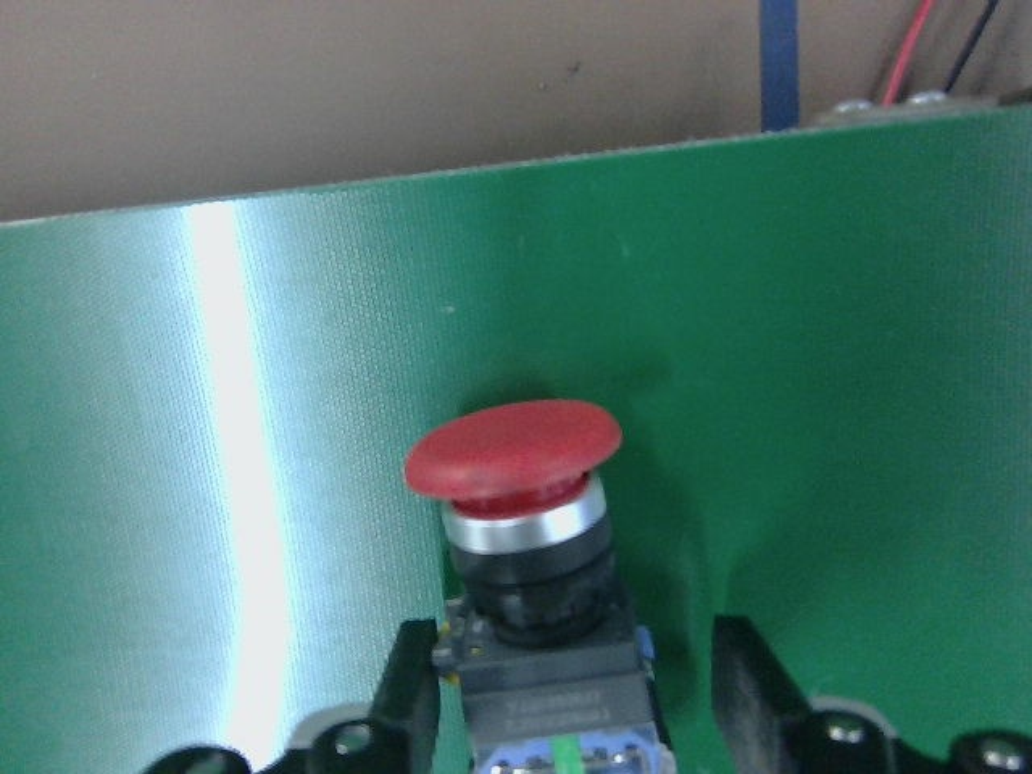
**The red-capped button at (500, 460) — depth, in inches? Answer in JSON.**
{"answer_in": 4.8}

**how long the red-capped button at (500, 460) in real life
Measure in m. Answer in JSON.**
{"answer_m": 0.038}

